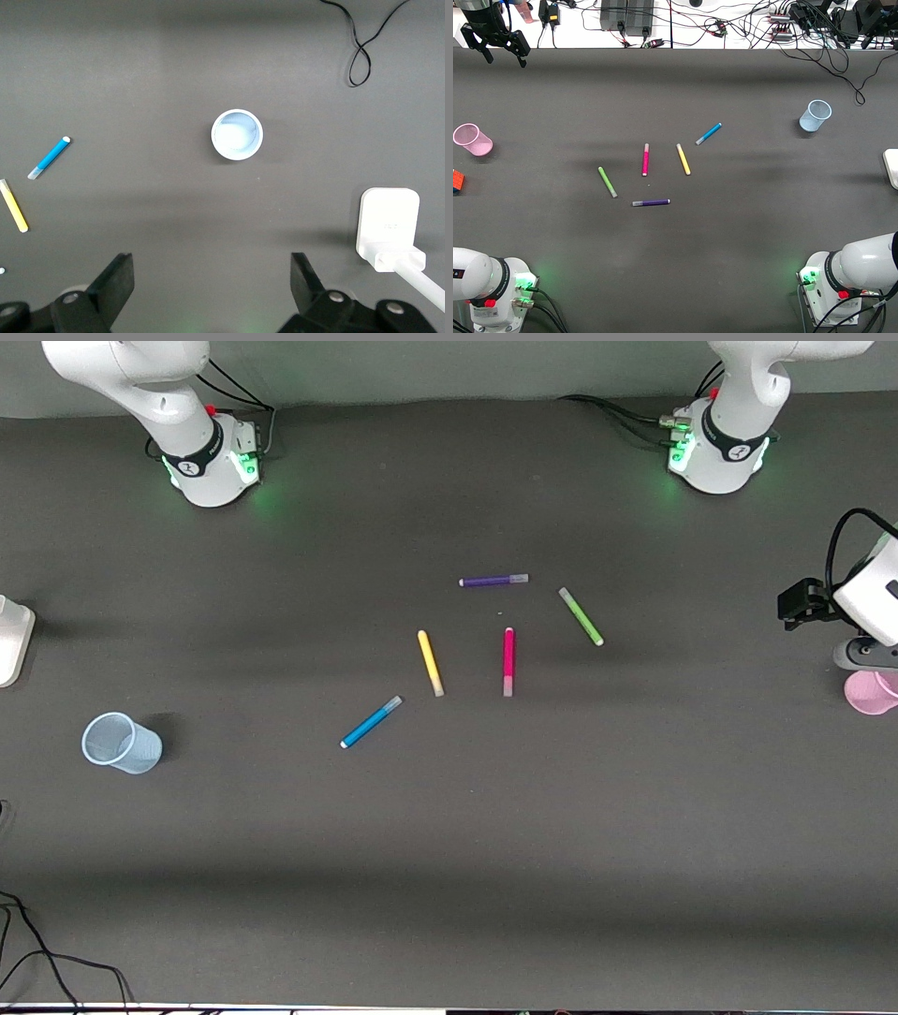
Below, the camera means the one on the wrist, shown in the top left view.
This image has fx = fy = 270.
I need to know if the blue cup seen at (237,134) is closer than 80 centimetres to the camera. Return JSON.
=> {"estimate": true}
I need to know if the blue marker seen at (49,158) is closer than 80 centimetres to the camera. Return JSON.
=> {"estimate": true}
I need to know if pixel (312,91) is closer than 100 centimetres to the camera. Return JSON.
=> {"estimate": true}
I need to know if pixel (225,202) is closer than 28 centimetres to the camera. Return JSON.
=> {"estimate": false}
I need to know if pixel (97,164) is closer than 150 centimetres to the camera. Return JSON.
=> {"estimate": true}
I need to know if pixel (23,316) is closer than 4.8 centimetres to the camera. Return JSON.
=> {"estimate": false}
